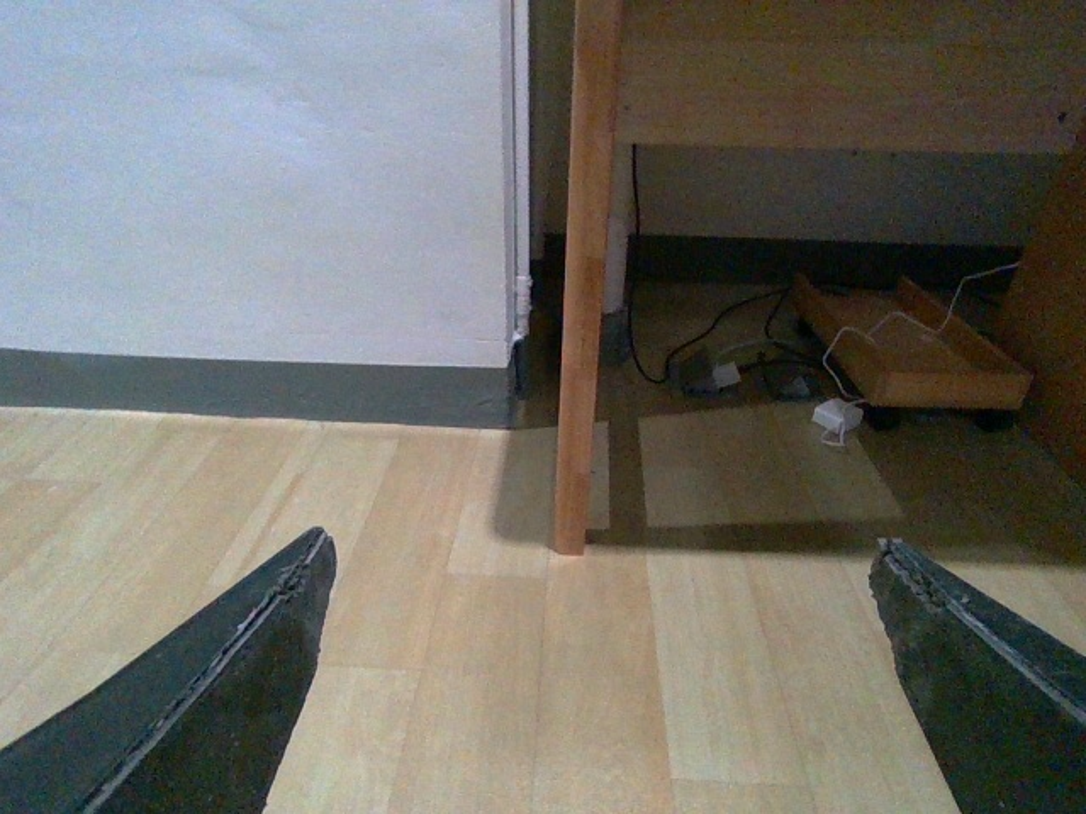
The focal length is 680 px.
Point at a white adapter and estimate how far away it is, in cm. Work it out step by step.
Location: (835, 414)
Opposite edges: (817, 408), (856, 425)
Size in pixels = √((856 - 817)² + (425 - 408)²) = 43 px
True size ≈ 6.6 cm
Distance from the camera = focal length · true size / size in pixels = 680 · 6.6 / 43 = 104.4 cm
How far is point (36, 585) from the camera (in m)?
0.808
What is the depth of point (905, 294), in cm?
133.7
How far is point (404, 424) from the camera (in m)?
1.099
